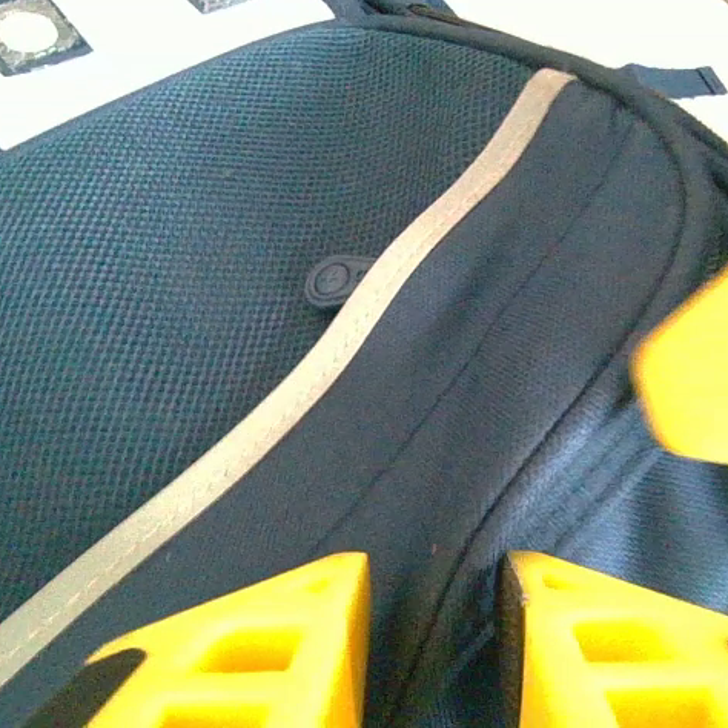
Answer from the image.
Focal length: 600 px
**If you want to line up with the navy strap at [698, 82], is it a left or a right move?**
The navy strap at [698, 82] lies to the gripper's right.

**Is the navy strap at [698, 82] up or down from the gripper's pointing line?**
In the tool frame, pointing straight at the navy strap at [698, 82] requires the gripper to move up.

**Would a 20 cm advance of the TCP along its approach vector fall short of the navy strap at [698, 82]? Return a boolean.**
true

